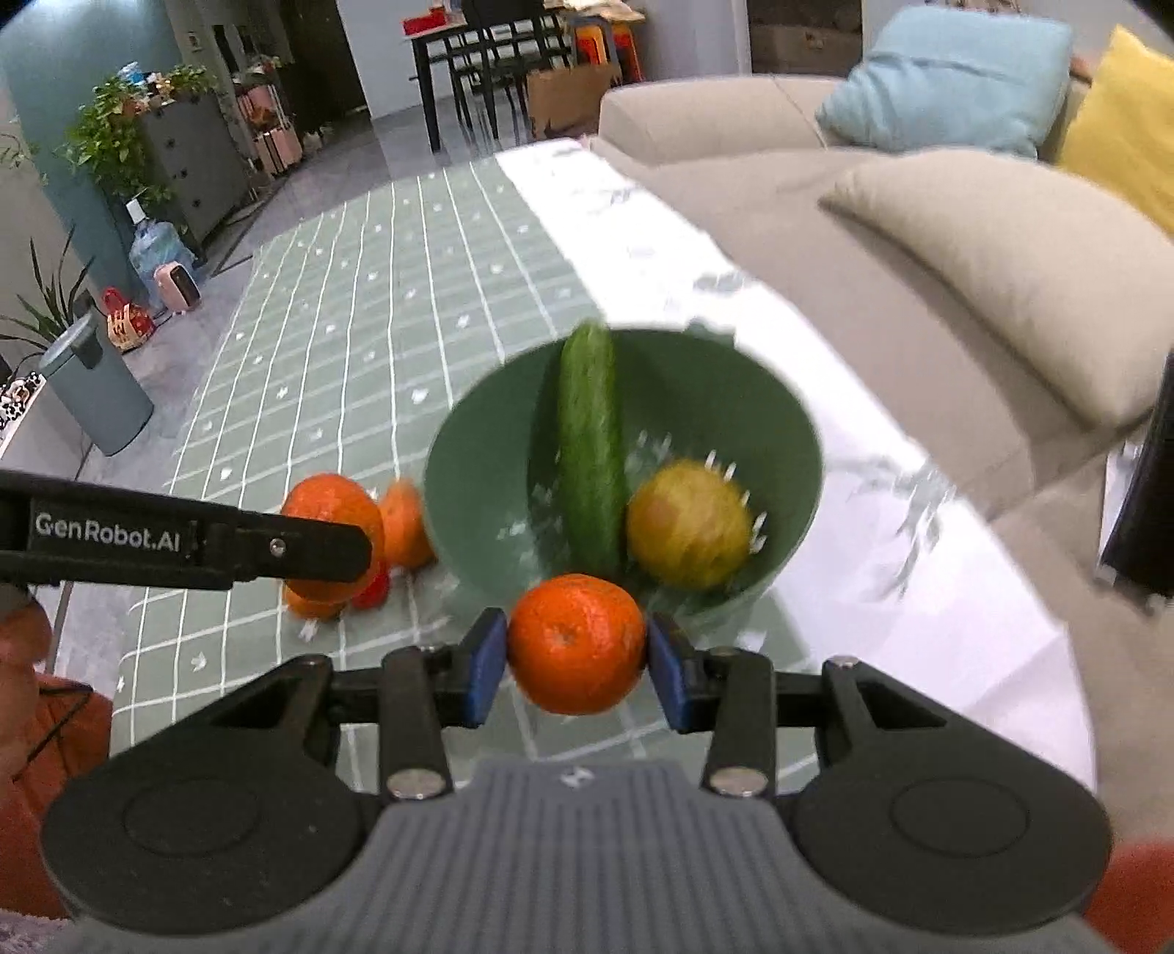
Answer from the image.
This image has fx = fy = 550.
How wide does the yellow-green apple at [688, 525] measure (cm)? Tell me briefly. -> The span of the yellow-green apple at [688, 525] from edge to edge is 6.5 centimeters.
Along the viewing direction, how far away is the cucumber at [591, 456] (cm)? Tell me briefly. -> From the viewpoint of this photo, the cucumber at [591, 456] is 28.8 centimeters away.
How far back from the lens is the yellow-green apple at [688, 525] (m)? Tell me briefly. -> The yellow-green apple at [688, 525] lies at roughly 0.252 meters from the camera.
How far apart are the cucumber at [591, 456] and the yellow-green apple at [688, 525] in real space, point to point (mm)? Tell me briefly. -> From the cucumber at [591, 456] to the yellow-green apple at [688, 525] it is 67 millimeters.
